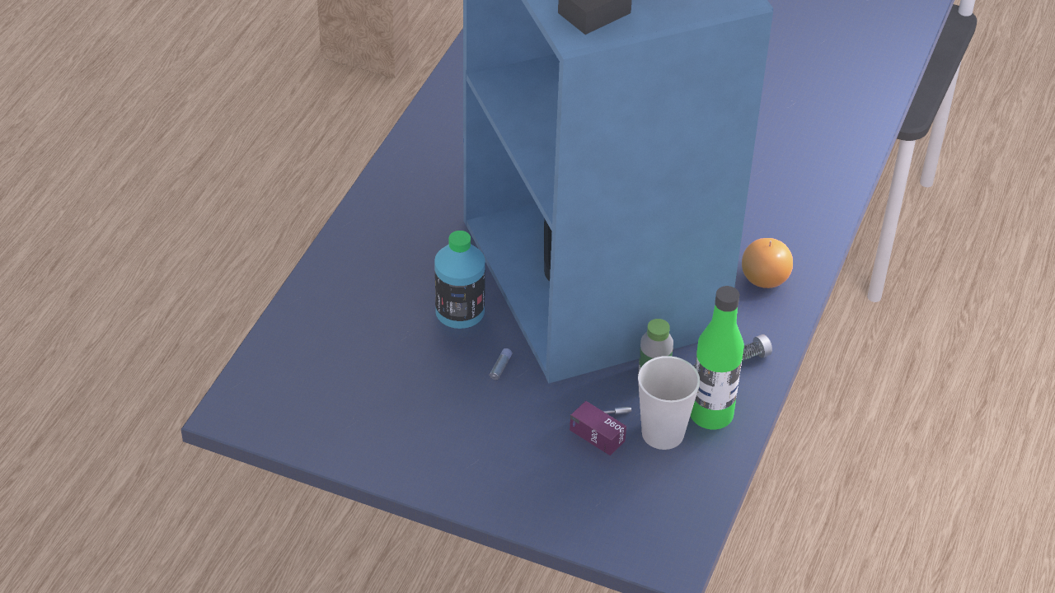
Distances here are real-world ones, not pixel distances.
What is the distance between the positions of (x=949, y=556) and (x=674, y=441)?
1109 mm

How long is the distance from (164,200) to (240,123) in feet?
0.930

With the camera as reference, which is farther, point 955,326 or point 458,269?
point 955,326

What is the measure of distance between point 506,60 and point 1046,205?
1.860 meters

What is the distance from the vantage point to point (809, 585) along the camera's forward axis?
347.9 cm

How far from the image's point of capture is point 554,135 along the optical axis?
2623 millimetres

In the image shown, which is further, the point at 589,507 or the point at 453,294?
the point at 453,294

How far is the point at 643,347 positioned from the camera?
2.662 m

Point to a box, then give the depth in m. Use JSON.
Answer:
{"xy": [597, 427], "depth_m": 2.605}

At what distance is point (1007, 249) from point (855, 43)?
1015mm

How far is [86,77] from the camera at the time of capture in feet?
14.473

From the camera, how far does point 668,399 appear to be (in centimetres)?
263.8

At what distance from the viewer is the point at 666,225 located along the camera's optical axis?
2.565m

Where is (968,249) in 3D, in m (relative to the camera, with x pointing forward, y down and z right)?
(4.086, -0.097, 0.918)

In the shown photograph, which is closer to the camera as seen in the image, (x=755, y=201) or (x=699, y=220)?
(x=699, y=220)

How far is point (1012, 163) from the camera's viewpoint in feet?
14.036

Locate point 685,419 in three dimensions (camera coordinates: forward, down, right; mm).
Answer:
(2586, 162, 208)

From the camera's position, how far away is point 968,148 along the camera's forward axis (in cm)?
430.9

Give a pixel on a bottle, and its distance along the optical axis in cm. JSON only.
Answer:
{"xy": [719, 363], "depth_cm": 255.7}
